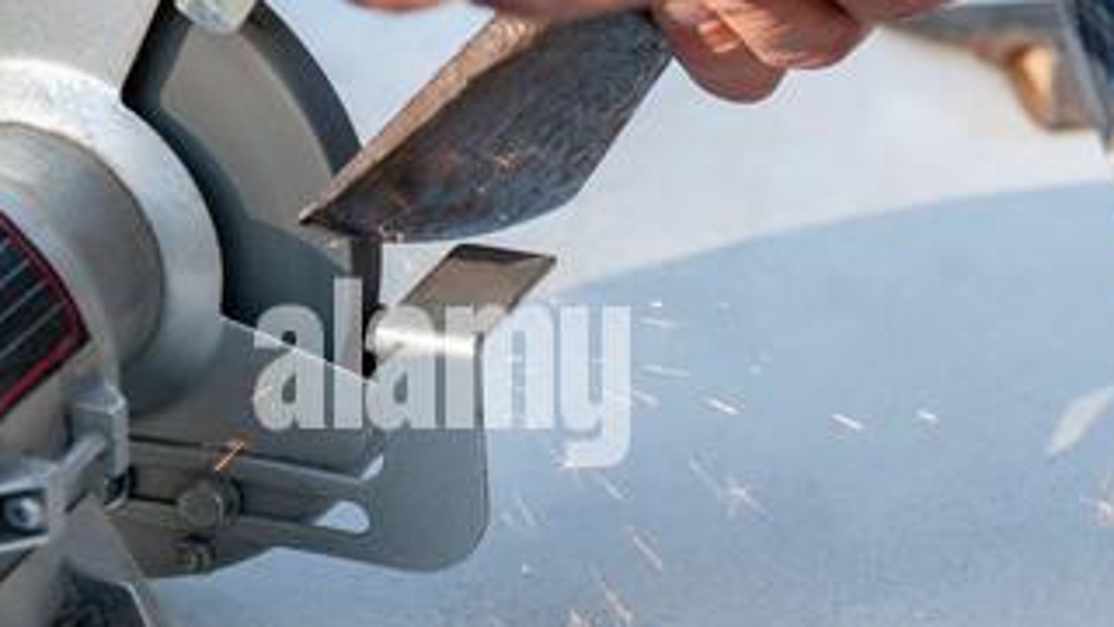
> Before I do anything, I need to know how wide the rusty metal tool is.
4.4 centimeters.
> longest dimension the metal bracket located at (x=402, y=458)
12.6 centimeters.
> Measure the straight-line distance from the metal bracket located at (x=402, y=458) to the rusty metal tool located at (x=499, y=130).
8.8 centimeters.
